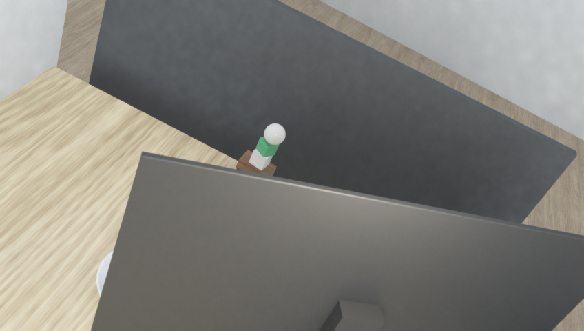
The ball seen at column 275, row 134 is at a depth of 47.1 inches.
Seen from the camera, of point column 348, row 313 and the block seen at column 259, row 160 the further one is the block seen at column 259, row 160.
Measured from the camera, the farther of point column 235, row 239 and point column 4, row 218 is point column 4, row 218.
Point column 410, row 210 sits 27.3 inches from the camera.
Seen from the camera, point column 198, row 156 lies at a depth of 52.3 inches.
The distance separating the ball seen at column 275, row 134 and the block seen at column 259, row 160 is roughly 2.8 inches.
